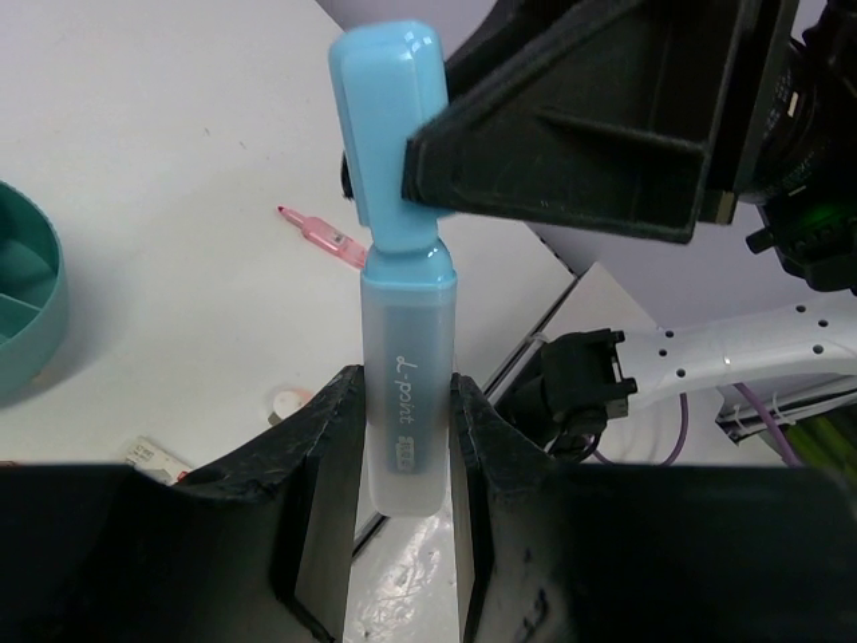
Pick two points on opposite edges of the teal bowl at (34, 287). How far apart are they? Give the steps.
Physical span: about 11.7 cm
Edge pixels: (34, 205), (34, 377)
Apparent span = 377 - 205 = 172 px
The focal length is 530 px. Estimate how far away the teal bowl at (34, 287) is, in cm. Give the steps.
Distance = focal length * physical span / apparent span = 530 * 11.7 / 172 = 36.1 cm
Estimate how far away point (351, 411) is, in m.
0.116
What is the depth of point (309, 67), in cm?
66.8
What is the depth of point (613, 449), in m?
0.621
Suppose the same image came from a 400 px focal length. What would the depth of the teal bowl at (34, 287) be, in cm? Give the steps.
Distance = focal length * physical span / apparent span = 400 * 11.7 / 172 = 27.2 cm
